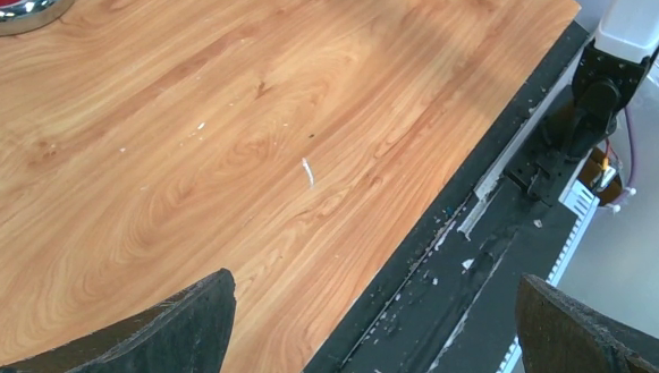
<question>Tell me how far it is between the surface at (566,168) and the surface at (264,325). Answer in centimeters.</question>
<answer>40.1 cm</answer>
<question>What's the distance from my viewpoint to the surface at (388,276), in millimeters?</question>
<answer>451 mm</answer>
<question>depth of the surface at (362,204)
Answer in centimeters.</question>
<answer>47.6 cm</answer>
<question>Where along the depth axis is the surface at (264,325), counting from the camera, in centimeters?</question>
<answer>39.9 cm</answer>
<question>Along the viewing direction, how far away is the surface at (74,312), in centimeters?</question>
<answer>36.9 cm</answer>
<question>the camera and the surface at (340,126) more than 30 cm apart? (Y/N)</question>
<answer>Y</answer>
